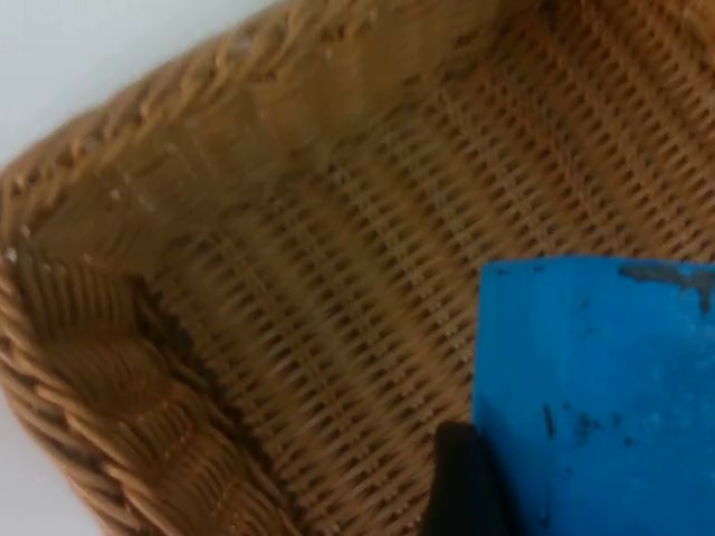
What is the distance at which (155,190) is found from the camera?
20.0cm

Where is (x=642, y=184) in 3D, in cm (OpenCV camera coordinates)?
(10.5, -3.6, 25.8)

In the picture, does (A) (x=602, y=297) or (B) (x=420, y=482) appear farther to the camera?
(B) (x=420, y=482)

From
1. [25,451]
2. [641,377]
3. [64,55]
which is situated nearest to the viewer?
[641,377]

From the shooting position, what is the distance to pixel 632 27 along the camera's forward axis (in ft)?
0.878

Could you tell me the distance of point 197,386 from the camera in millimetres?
220

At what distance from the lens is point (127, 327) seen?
212 millimetres

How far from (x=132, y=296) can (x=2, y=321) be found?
0.056 meters

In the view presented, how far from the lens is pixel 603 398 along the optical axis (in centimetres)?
8.1

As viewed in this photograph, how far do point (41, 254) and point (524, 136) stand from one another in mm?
168

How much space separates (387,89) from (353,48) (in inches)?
1.25

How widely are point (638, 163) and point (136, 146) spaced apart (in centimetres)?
18.1

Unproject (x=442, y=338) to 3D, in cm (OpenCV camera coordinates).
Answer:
(2.9, 2.0, 24.0)

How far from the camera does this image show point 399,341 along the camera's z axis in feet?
0.775

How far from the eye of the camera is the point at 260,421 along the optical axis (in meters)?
0.222

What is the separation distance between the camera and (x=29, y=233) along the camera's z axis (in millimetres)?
174

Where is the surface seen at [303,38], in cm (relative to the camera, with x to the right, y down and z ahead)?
(-1.6, -6.7, 19.0)

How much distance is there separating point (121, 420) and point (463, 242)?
128 millimetres

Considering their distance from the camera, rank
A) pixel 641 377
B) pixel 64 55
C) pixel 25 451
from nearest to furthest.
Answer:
1. pixel 641 377
2. pixel 25 451
3. pixel 64 55

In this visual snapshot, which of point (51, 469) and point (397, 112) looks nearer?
point (51, 469)

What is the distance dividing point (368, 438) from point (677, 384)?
15.6 cm

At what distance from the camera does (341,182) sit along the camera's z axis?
23.9cm

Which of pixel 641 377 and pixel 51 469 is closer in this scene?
pixel 641 377
